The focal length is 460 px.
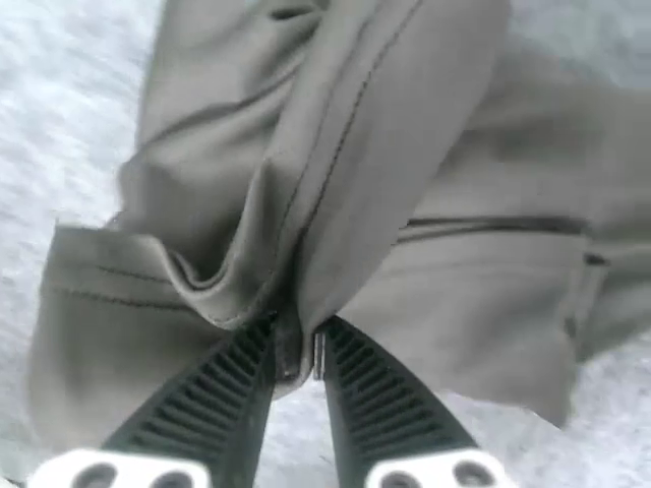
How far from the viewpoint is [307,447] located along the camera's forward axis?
0.807ft

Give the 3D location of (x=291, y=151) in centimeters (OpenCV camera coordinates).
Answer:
(-1.2, -2.6, 12.7)

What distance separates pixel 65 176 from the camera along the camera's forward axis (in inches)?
6.65

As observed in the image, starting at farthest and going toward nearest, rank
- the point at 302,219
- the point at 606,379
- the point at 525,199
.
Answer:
the point at 606,379, the point at 525,199, the point at 302,219

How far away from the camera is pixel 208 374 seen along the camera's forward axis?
0.099 m

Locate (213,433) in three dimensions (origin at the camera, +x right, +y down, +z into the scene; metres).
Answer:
(-0.022, 0.035, 0.084)

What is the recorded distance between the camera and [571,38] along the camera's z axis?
14.3 cm

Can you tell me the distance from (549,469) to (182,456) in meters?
0.240

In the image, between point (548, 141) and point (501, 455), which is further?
point (501, 455)

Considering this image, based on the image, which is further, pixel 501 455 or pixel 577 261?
pixel 501 455

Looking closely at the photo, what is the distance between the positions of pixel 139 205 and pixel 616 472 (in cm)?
27.8

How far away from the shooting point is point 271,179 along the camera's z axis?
0.130 m

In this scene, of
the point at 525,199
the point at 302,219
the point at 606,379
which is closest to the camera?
the point at 302,219

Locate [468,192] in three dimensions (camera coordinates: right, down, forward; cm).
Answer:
(4.6, -1.8, 15.7)

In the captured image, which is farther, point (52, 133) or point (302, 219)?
point (52, 133)

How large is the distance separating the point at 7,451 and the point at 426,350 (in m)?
0.237

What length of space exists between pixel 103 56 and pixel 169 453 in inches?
5.02

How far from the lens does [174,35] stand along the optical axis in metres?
0.135

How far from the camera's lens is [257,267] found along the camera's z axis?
0.141m

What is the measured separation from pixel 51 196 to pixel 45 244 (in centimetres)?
2.2

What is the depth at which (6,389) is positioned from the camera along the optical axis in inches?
8.90

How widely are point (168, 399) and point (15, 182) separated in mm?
129

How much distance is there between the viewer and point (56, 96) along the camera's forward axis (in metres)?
0.154
